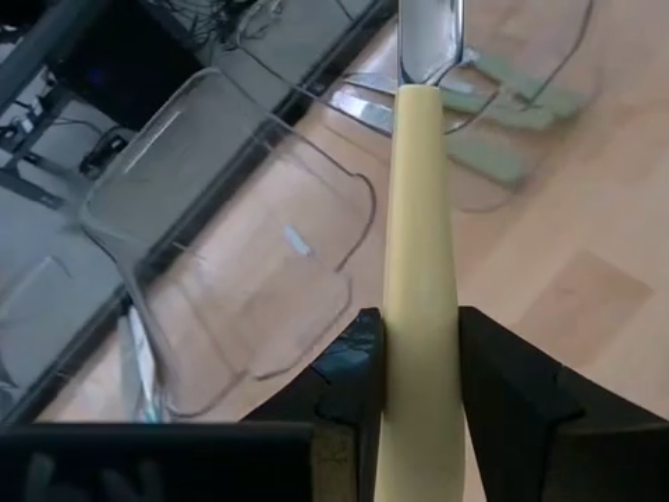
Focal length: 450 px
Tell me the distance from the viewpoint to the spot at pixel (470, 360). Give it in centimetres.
8.6 cm
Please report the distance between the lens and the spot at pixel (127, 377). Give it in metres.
0.436 m
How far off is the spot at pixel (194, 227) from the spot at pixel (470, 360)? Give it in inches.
16.6 in
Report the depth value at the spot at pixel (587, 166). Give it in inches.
11.7 in
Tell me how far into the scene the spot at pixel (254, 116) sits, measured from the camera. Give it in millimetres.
461 mm
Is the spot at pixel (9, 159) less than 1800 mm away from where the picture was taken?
no
